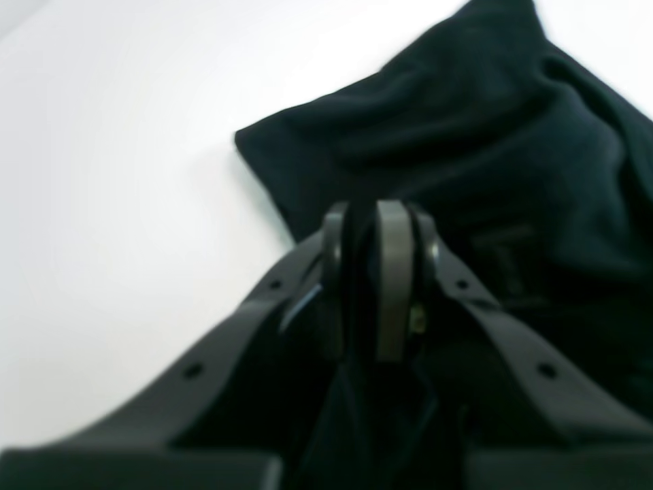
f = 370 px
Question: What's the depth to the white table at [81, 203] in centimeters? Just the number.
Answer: 30.5

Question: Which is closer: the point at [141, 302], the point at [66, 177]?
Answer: point at [141, 302]

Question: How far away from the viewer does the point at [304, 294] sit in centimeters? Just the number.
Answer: 8.4

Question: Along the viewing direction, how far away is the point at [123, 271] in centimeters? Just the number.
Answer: 26.9

